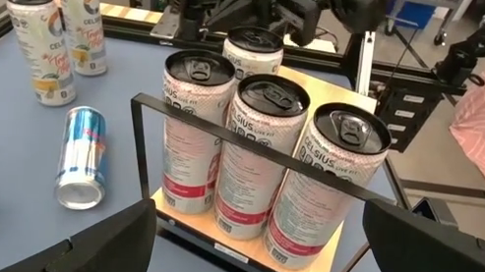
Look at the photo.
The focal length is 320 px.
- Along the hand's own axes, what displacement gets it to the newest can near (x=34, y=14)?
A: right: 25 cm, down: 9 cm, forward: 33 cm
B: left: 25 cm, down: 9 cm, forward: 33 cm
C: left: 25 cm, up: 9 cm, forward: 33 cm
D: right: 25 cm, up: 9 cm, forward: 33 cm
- C
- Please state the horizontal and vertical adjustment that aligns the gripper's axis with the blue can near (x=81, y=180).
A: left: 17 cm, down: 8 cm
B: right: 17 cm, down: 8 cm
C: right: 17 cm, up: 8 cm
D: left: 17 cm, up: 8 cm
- A
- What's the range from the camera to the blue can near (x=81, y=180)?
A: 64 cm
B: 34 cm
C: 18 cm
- B
